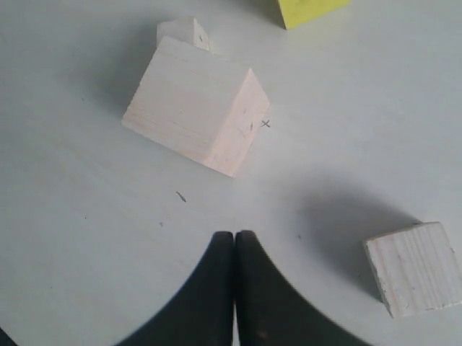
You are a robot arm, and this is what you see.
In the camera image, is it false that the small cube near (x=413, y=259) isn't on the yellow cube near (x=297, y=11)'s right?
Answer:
Yes.
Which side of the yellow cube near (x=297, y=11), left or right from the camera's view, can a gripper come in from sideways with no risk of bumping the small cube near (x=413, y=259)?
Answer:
Left.
